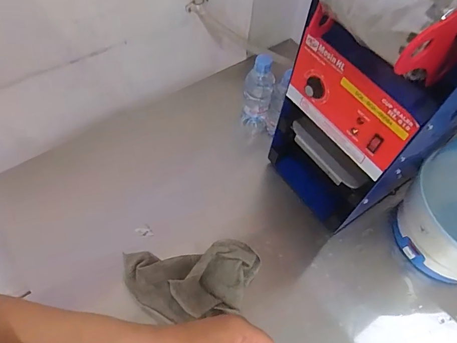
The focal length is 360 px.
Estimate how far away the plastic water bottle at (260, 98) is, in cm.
78.5
